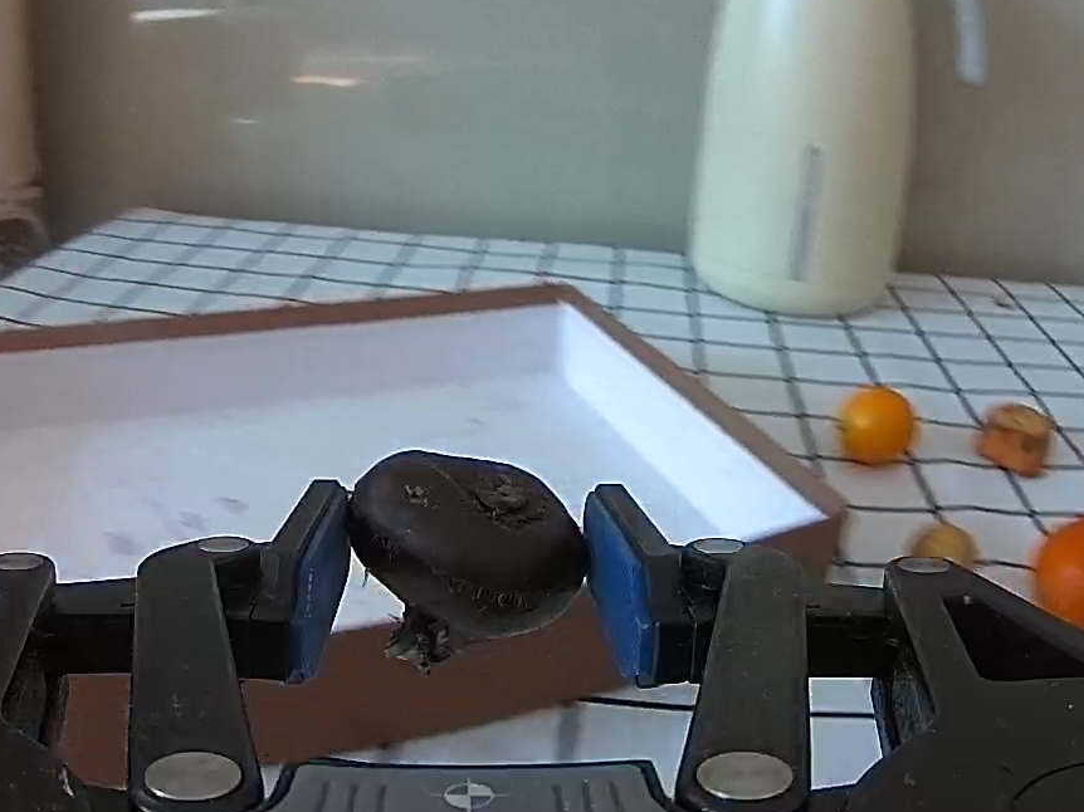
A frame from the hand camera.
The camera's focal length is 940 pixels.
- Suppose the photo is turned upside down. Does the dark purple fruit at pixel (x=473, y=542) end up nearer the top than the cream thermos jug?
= yes
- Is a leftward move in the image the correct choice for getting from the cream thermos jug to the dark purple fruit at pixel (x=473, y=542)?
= yes
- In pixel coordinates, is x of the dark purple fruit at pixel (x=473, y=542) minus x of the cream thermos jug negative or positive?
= negative
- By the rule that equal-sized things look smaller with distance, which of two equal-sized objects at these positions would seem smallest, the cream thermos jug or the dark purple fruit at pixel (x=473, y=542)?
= the cream thermos jug
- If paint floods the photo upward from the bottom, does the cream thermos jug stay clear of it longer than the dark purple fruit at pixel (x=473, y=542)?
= yes
